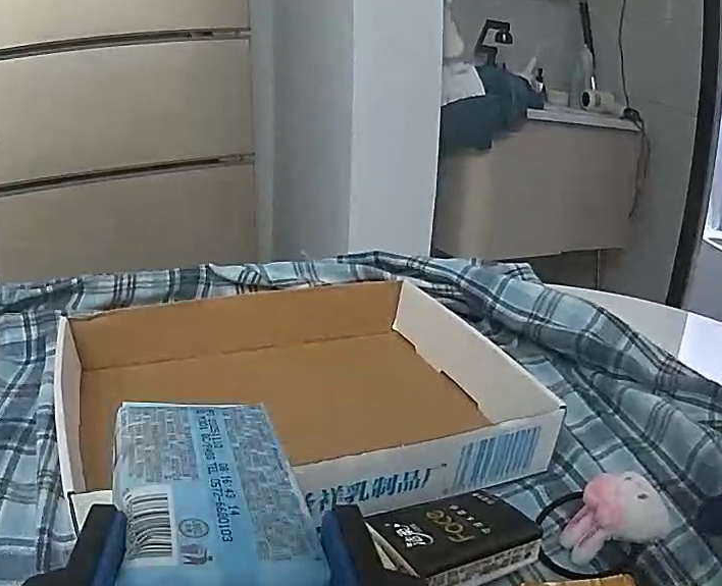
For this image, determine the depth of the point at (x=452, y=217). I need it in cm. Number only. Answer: 162.2
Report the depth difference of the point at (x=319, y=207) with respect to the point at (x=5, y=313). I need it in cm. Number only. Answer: 116.4
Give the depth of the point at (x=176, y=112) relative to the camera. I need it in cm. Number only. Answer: 108.2
